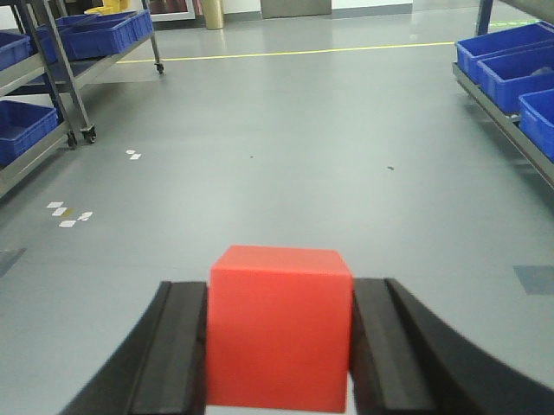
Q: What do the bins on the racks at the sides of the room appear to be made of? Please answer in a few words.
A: Blue plastic.
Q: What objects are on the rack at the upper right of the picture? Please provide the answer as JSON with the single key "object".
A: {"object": "blue bins"}
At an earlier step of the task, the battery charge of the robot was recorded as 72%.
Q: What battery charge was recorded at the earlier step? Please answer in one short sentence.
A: The recorded battery charge was 72%.
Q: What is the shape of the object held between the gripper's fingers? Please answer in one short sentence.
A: The held object is shaped like a cube or a rectangular block.
Q: Can you tell me whether the spot at pixel (371, 230) or the spot at pixel (323, 266) is closer to the camera?
A: the spot at pixel (323, 266)
Q: Does the red block at (279, 332) sit beyond the 0.06 m mark from the camera? Write 1 for yes and 0 for no.
A: 1
